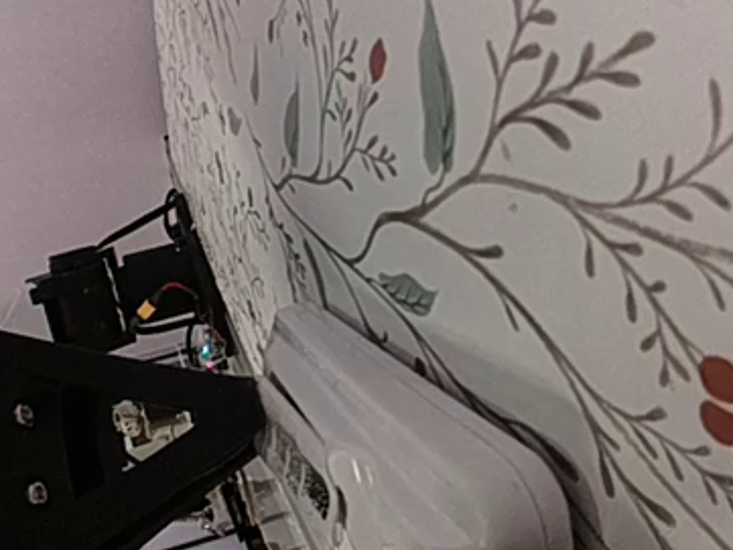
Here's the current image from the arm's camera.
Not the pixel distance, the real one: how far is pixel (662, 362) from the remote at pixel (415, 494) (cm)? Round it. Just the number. 5
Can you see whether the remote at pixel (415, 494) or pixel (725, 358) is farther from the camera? remote at pixel (415, 494)
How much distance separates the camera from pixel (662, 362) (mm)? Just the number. 68
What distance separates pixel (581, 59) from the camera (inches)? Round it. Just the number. 3
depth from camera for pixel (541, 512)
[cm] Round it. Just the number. 9
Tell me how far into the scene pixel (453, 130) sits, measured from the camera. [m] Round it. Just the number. 0.10
